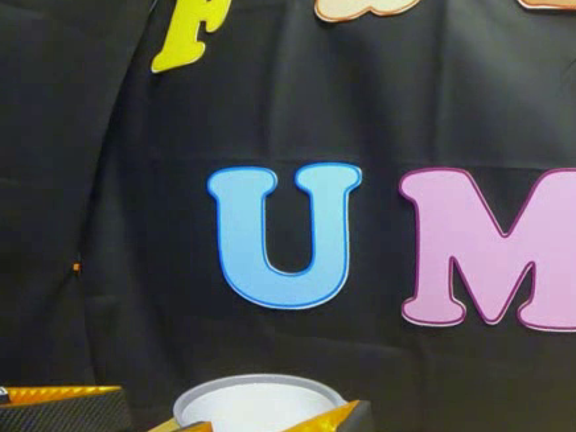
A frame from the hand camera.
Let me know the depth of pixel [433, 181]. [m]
approx. 0.388 meters
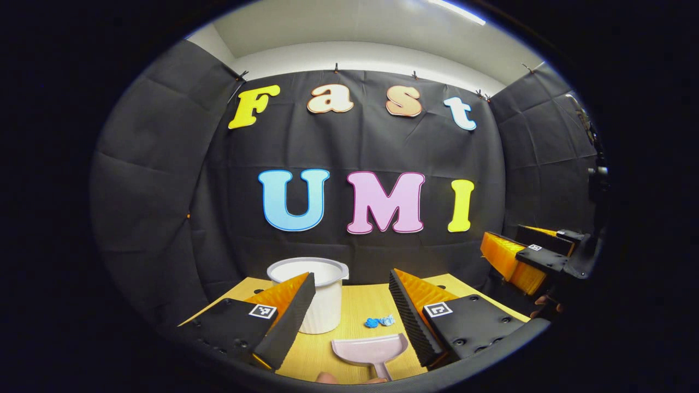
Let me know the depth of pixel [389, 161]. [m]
approx. 0.706 meters
